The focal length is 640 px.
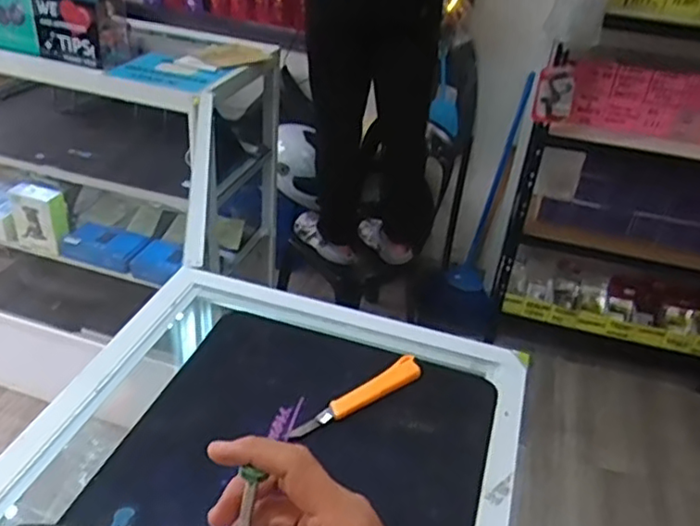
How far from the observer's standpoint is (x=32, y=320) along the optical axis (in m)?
1.786

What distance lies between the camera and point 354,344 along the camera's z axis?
0.702 metres

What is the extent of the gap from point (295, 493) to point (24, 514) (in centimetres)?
48.0

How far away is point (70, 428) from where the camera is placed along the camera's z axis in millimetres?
556

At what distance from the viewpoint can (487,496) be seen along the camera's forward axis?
52.6 cm

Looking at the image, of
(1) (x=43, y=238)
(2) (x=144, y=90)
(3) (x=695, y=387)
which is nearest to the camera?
(2) (x=144, y=90)

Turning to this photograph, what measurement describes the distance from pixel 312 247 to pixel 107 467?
60.25 inches

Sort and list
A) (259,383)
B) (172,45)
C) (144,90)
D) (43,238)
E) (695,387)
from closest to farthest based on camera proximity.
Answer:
(259,383), (144,90), (43,238), (695,387), (172,45)

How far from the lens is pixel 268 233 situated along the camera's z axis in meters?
1.877

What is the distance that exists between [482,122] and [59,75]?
1.433 metres

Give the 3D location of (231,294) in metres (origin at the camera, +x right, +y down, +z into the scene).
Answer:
(-0.135, 0.036, 0.726)

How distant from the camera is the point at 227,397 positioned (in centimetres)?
58.3

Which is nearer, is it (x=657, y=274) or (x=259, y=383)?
(x=259, y=383)

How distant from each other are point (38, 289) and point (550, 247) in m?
1.570

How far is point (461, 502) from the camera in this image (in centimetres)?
52.8

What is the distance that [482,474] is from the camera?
54.9 cm

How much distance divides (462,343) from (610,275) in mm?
1659

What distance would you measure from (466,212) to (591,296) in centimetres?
56.0

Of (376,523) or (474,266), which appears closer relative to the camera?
(376,523)

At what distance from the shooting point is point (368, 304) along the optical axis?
255.8cm

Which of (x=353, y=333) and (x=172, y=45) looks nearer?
(x=353, y=333)

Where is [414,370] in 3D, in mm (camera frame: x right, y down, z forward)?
(63, 106, 631)

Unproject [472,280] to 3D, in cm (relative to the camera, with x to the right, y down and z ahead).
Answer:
(47.0, 6.6, 245.3)
